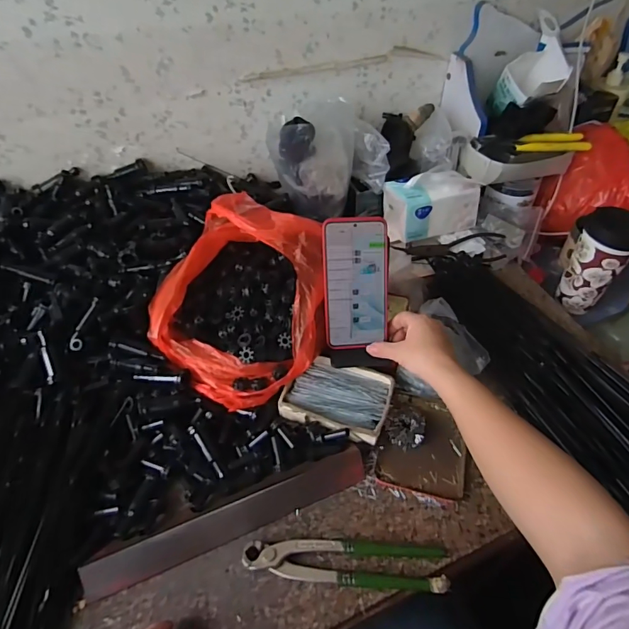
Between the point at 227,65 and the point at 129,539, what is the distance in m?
0.632

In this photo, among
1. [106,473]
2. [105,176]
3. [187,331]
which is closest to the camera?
[106,473]

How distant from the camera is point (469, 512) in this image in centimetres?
48.0

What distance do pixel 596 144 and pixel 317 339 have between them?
0.633m

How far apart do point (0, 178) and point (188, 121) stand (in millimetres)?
279

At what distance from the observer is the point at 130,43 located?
1.959 feet

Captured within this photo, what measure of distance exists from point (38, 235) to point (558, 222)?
86.0 cm

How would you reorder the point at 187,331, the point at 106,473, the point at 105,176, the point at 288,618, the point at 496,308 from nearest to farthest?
1. the point at 288,618
2. the point at 106,473
3. the point at 187,331
4. the point at 496,308
5. the point at 105,176

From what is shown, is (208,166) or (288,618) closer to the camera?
(288,618)

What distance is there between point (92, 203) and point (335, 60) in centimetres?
44.6

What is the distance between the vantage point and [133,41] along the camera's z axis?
1.958 ft

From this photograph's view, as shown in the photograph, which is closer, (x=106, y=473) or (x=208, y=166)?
(x=106, y=473)

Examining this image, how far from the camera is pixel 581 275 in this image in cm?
66.1

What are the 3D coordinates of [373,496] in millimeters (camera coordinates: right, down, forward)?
(71, 201, 498)

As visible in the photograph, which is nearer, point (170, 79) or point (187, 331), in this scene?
point (187, 331)

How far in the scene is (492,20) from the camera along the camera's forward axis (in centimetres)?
70.7

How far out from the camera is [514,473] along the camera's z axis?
0.375 metres

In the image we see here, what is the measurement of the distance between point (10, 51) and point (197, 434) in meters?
0.534

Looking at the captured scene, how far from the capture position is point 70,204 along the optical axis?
67.7cm

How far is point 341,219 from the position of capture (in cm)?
50.2

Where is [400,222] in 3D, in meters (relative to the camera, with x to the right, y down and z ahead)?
(0.151, -0.157, 0.713)

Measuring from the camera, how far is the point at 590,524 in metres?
0.322

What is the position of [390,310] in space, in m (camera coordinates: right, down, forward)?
(0.116, -0.008, 0.625)
